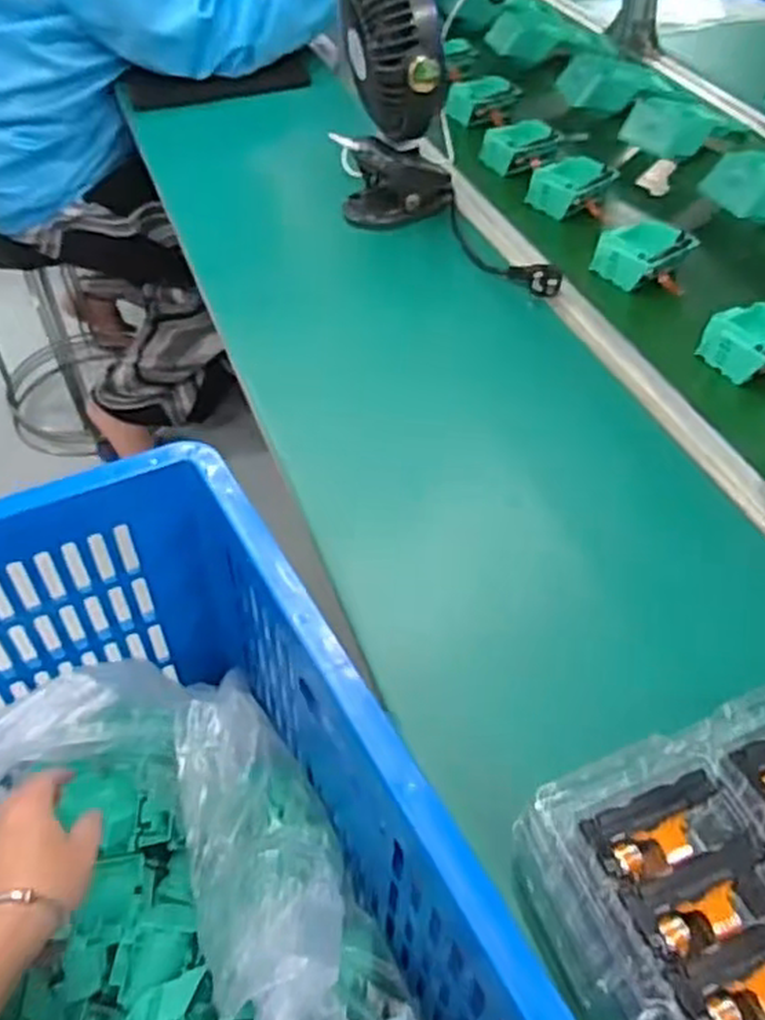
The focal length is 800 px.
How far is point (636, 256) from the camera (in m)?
0.80
